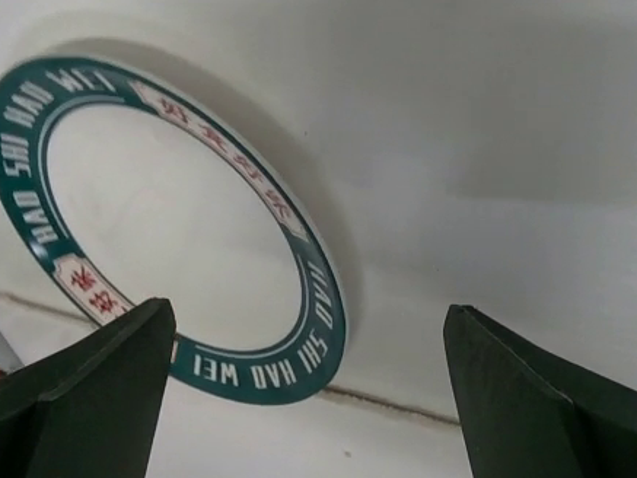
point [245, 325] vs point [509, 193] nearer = point [509, 193]
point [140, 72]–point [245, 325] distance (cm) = 12.7
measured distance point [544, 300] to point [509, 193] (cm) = 4.0
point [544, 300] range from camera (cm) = 17.9
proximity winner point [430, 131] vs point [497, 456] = point [497, 456]
